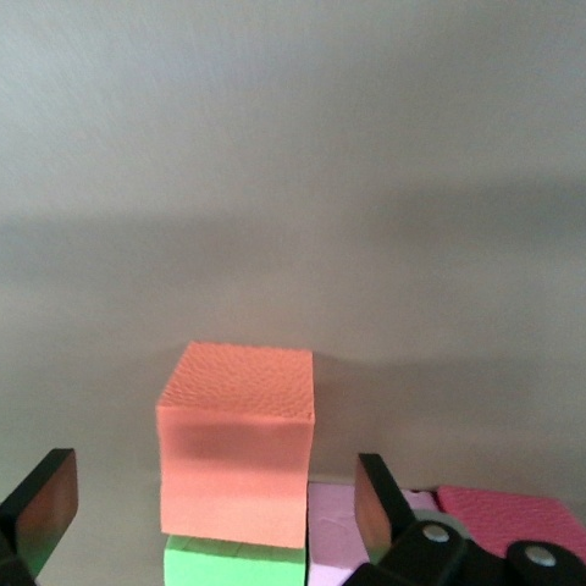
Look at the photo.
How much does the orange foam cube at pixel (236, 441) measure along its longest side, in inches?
3.2 in
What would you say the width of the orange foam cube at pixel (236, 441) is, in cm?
5.6 cm
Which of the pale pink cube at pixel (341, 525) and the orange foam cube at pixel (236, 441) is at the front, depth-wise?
The orange foam cube
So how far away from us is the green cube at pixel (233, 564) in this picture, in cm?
19.6 cm
